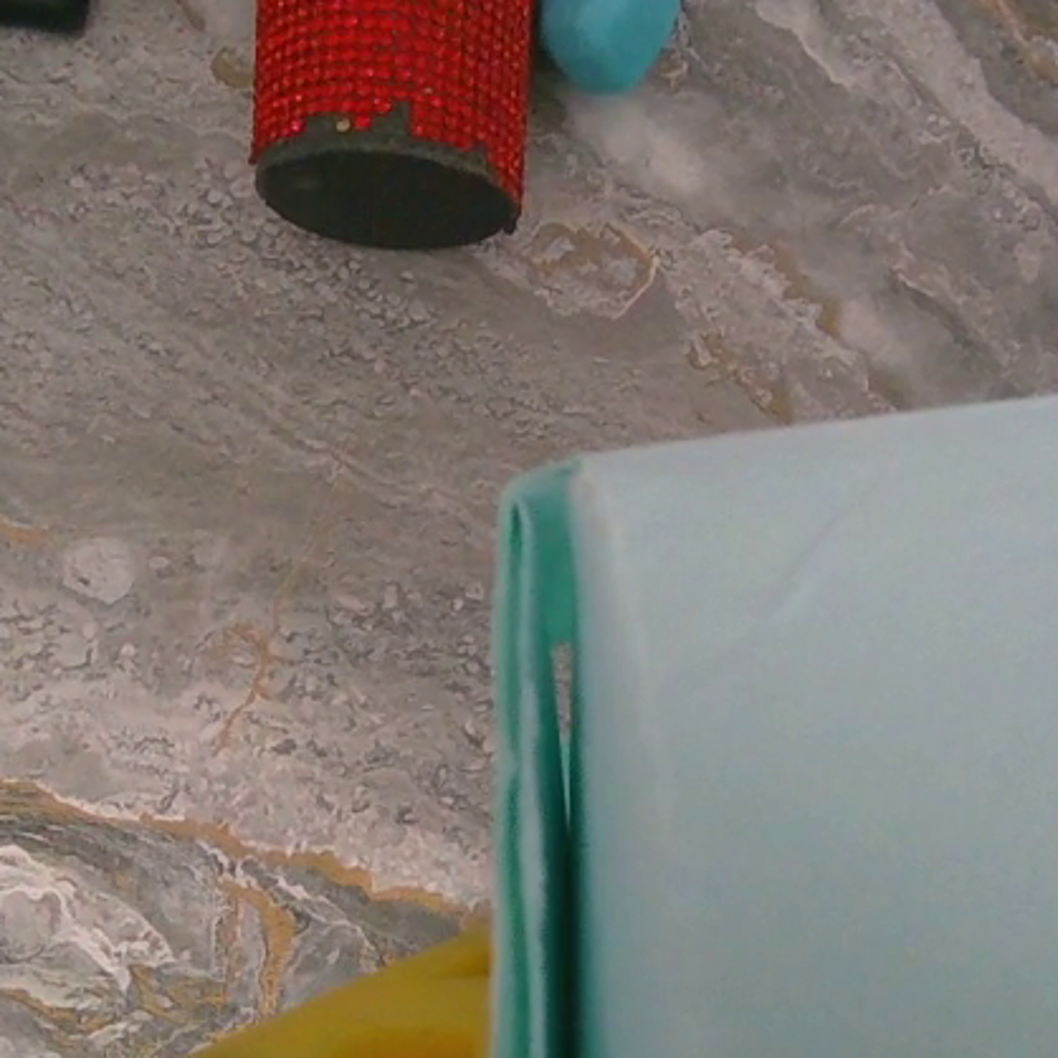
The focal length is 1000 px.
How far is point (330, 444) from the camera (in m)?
0.161
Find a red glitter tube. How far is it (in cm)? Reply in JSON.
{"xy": [393, 97], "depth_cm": 12.7}
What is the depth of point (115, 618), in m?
0.154
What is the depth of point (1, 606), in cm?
15.1
